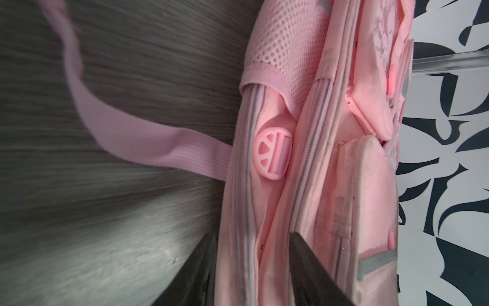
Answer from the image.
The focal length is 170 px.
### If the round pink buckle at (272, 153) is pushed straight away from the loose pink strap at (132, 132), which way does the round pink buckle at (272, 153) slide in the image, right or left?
right

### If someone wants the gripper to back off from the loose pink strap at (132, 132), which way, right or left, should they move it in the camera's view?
right

